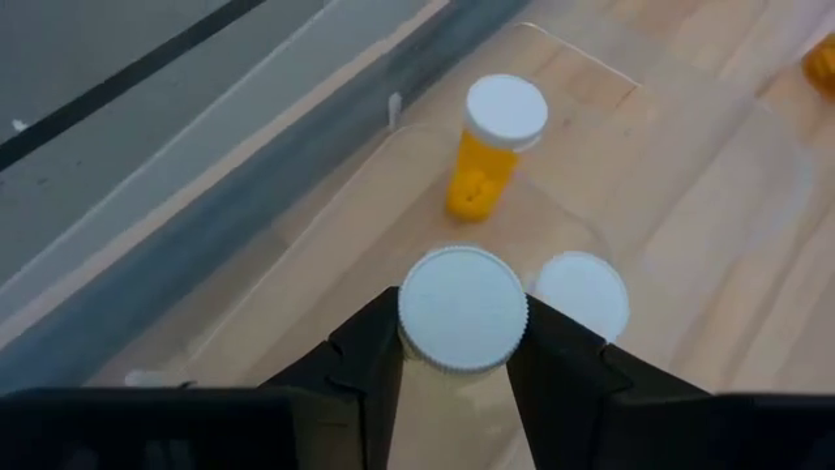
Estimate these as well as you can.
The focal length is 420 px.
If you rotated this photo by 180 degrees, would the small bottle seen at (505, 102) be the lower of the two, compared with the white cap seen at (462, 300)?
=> yes
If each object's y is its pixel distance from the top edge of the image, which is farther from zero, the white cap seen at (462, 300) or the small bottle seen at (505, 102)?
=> the white cap
